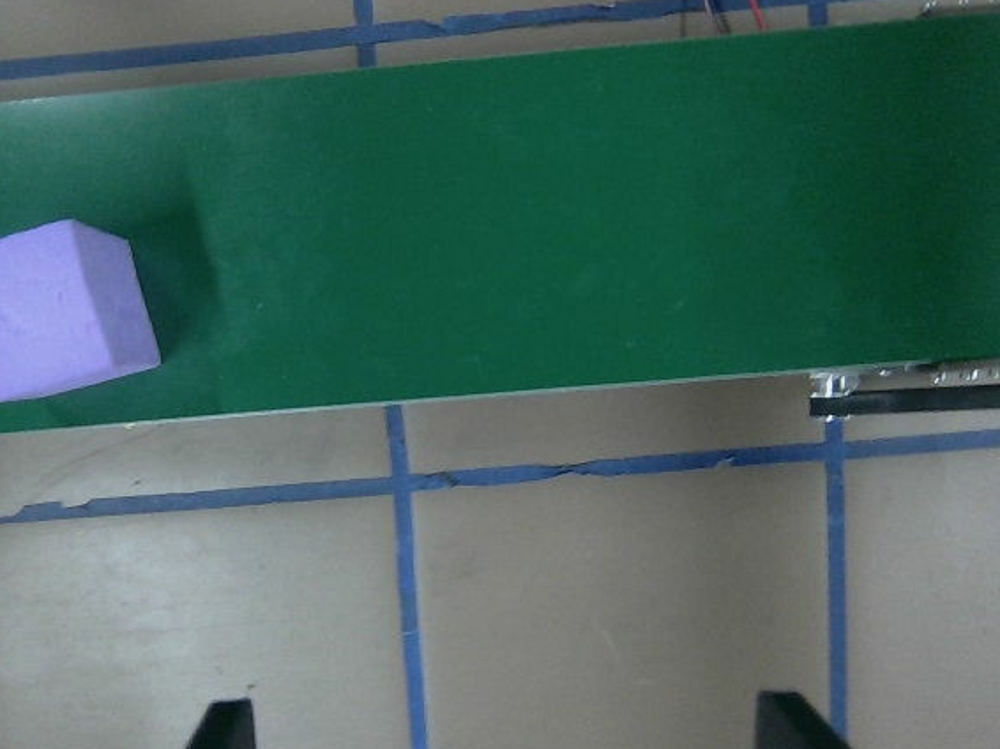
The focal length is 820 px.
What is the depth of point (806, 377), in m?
0.445
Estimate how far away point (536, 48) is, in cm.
42.8
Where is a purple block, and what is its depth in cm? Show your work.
Location: (43, 302)
Edge pixels: (21, 232), (66, 390)
Size in the image = sqrt((66 - 21)^2 + (390 - 232)^2) = 164 px
Actual size: about 6.5 cm
Distance from the camera = focal length * actual size / size in the image = 820 * 6.5 / 164 = 32.5 cm
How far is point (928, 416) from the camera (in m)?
0.445
